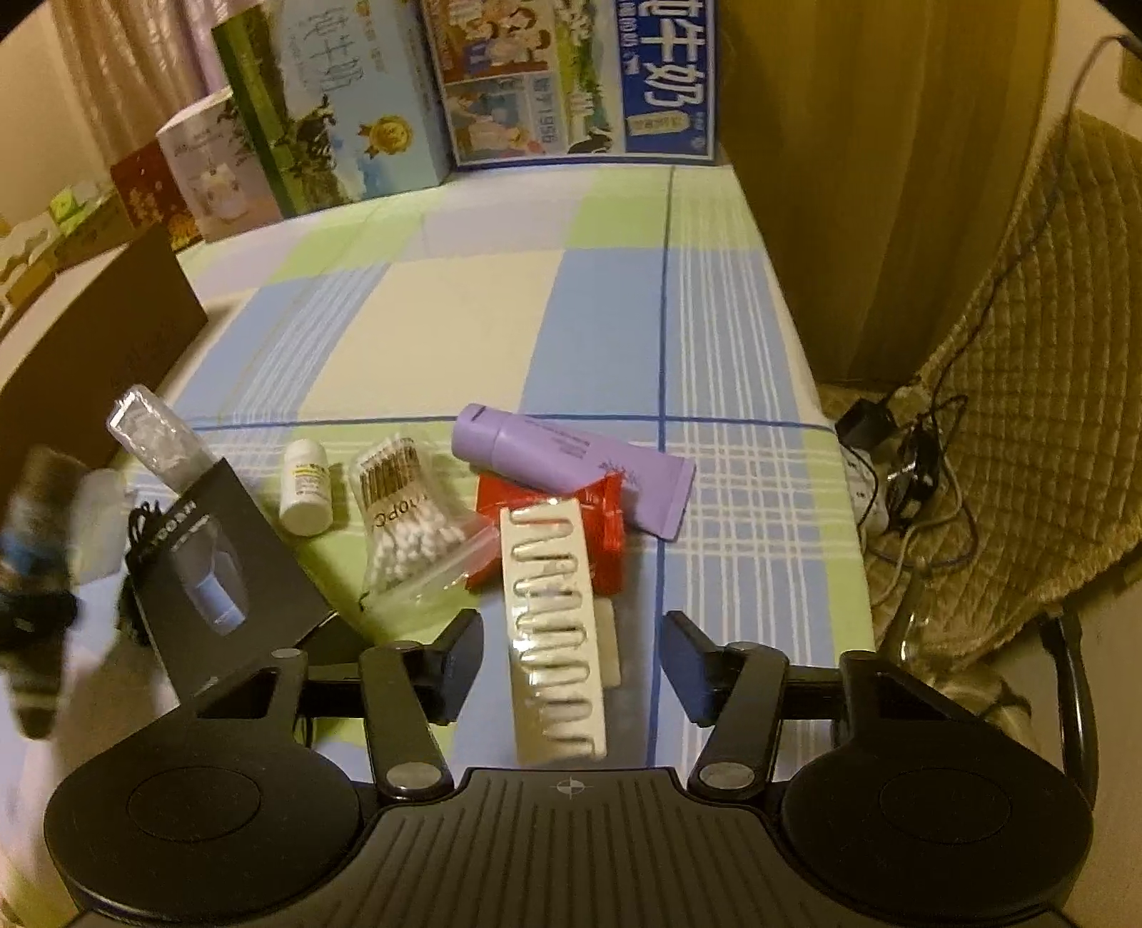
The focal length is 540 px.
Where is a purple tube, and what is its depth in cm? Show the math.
Pixel: (533, 452)
Edge pixels: (455, 426), (685, 502)
Size in the image = √((685 − 455)² + (502 − 426)²) = 242 px
Actual size ≈ 11.1 cm
Depth = focal length × actual size ÷ size in the image = 540 × 11.1 ÷ 242 = 24.8 cm
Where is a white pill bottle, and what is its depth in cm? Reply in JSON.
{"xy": [307, 497], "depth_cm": 23.4}
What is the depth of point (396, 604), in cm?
21.8
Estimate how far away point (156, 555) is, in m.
0.199
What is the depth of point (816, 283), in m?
0.655
